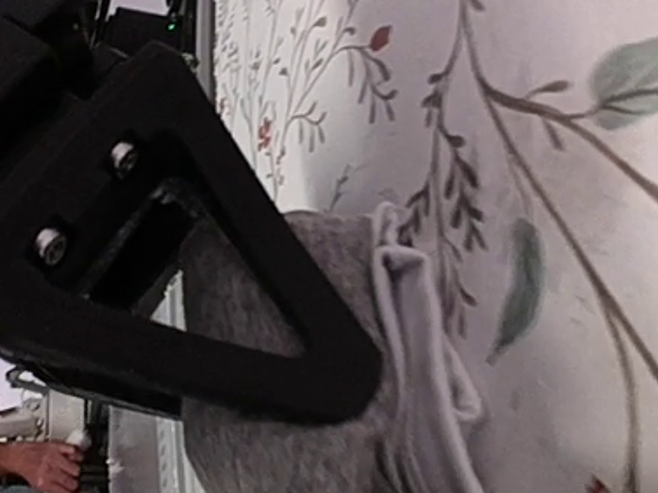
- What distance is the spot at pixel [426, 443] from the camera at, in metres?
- 0.110 m.
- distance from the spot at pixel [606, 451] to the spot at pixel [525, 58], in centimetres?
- 7.4 cm.
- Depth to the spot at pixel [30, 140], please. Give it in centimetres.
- 10.4 cm.
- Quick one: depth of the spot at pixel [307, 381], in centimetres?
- 10.5 cm.
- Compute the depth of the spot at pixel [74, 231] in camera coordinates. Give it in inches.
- 4.2 in.
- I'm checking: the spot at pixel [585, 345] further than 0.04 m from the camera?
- Yes.
